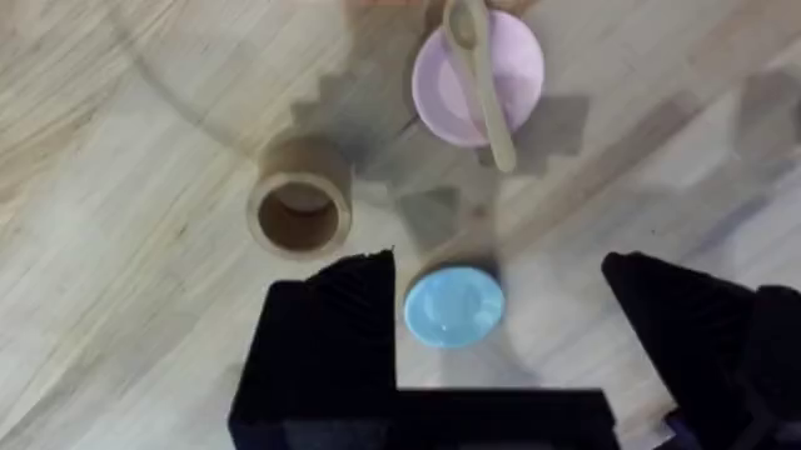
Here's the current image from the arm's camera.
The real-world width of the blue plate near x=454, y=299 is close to 7.8 centimeters.
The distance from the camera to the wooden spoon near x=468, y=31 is 25.7 centimeters.
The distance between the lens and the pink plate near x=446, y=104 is 28.2 centimeters.
